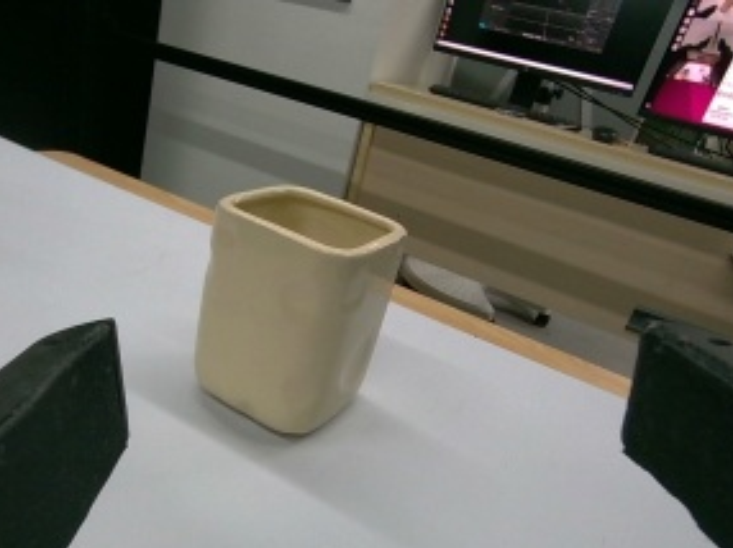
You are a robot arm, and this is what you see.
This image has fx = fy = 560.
### Sorting the image centre and the black bar by x ascending, which comes first, the object or the centre?
the centre

### A list of the two items meant to run from left to right was accidentally written right to left. Which item heads that mistaken list, the cup or the black bar?
the black bar

### Subtracting the camera distance of the cup from that of the black bar, is the result negative or positive?
positive

### Subtracting the camera distance of the cup from that of the black bar, is the result positive or negative?
positive

